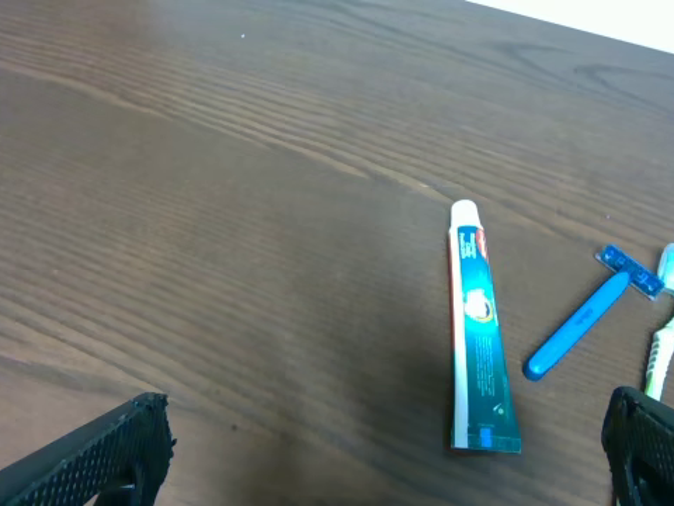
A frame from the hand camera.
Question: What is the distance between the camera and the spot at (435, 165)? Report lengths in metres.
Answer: 0.331 metres

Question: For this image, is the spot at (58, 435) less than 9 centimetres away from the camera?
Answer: Nope

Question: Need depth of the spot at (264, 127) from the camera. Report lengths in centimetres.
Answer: 35.0 centimetres

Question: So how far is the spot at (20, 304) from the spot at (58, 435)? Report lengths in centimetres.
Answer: 7.7 centimetres

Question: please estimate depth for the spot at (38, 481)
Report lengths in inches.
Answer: 2.5 inches

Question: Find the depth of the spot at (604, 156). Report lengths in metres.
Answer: 0.351 metres

